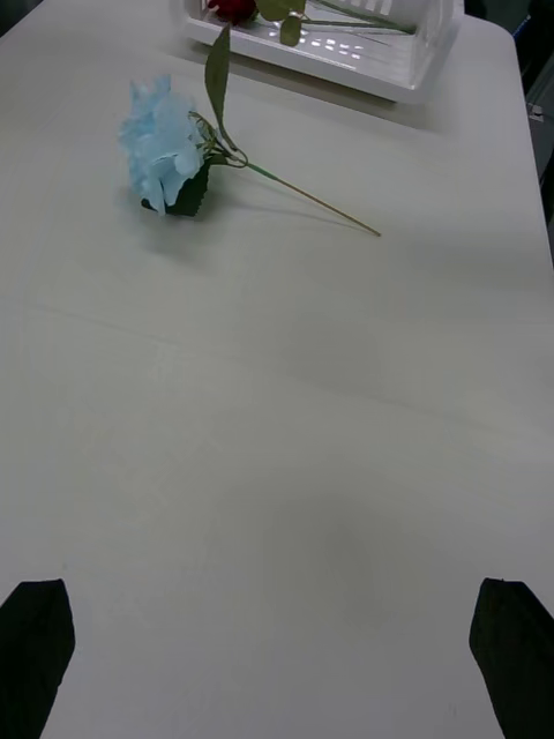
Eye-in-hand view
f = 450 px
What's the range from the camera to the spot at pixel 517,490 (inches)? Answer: About 14.9 in.
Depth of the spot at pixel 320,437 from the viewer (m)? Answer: Maybe 0.370 m.
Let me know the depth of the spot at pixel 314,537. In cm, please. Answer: Around 33.0 cm.
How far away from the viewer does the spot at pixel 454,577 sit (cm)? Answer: I'd estimate 33.2 cm.
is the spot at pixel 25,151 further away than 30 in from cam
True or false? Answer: false
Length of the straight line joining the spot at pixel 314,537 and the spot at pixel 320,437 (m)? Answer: About 0.079 m, straight-line.
